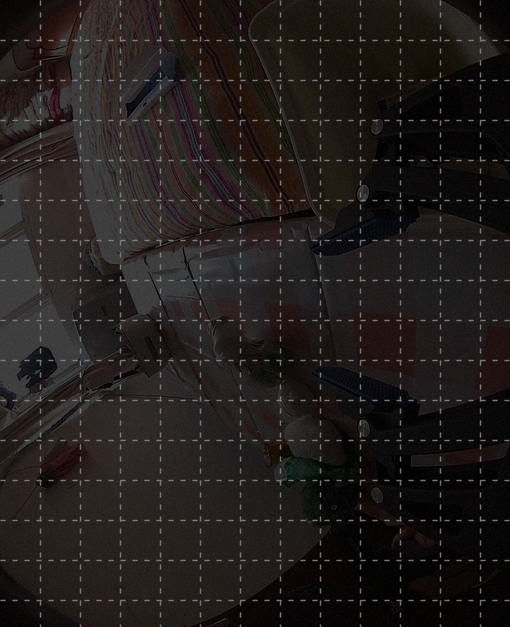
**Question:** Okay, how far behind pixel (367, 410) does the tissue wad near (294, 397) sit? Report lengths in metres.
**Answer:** 0.191 metres

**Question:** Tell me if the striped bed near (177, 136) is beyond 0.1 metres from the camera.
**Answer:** yes

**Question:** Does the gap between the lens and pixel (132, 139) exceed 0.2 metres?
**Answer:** yes

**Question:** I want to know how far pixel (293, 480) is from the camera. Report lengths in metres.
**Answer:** 0.267 metres

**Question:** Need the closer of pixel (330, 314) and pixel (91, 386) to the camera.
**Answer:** pixel (330, 314)

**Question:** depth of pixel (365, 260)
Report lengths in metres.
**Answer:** 0.157 metres

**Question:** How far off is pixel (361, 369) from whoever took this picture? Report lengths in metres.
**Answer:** 0.207 metres

